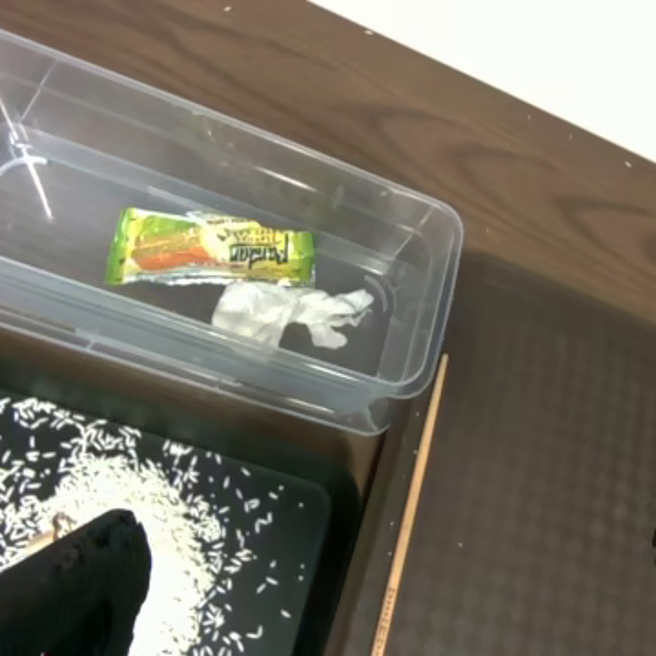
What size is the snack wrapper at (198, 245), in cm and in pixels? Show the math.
Physical size ≈ 13.1 cm
Edges: (114, 245), (312, 247)
Size in the image = √((312 - 114)² + (247 - 245)²) = 198 px
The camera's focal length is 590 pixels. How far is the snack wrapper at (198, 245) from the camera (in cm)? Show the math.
Depth = focal length × physical size / size in the image = 590 × 13.1 / 198 = 39.0 cm
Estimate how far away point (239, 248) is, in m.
0.416
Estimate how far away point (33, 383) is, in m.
0.360
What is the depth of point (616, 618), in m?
0.417
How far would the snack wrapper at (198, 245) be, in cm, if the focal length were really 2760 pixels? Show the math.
Depth = focal length × physical size / size in the image = 2760 × 13.1 / 198 = 182.6 cm
